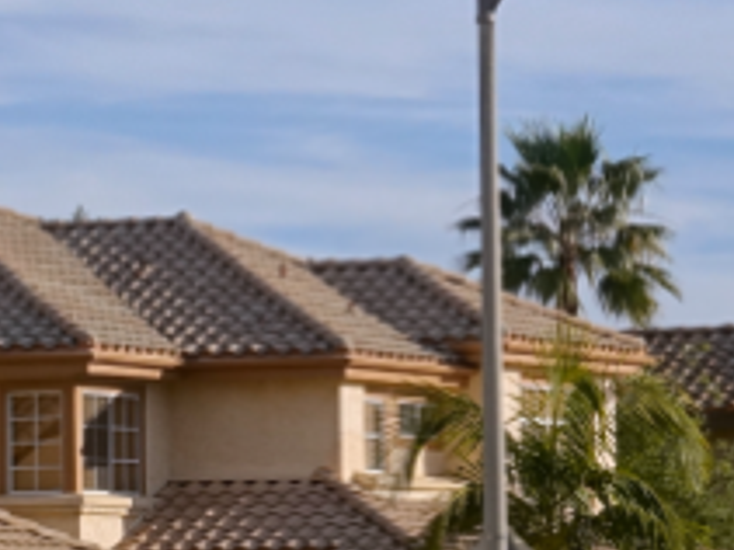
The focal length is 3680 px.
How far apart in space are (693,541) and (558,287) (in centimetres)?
2767

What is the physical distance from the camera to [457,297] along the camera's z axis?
146ft

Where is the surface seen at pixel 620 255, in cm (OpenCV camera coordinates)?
(423, -32, 6182)

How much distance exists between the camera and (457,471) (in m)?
42.0

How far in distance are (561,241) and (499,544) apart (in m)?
38.5

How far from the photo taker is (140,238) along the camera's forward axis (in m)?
43.9

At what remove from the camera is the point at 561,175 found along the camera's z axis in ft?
203

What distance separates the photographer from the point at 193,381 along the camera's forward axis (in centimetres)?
4063

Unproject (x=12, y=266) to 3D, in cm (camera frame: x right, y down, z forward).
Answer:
(-385, -9, 3975)

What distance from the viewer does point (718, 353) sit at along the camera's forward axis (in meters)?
48.7

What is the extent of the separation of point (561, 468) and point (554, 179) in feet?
93.5

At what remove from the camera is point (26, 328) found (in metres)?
38.1

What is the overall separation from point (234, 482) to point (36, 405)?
2.77 m

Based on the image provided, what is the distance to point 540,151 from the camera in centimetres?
6181

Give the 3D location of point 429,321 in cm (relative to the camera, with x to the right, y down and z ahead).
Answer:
(73, 56, 4370)

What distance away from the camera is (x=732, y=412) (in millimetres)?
47239

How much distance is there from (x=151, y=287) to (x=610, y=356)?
5572mm
